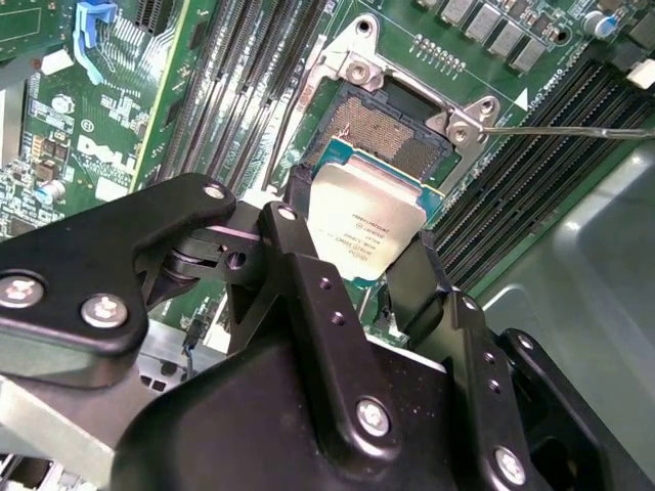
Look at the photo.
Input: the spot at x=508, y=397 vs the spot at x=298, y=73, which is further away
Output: The spot at x=298, y=73 lies farther out.
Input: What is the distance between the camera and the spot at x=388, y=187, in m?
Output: 0.140 m.
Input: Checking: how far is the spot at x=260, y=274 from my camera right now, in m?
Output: Looks like 0.109 m.
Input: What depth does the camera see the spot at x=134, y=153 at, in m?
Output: It's roughly 0.175 m from the lens.
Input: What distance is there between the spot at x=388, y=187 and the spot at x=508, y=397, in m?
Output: Just about 0.078 m.
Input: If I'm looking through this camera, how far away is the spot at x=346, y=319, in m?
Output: About 0.078 m.
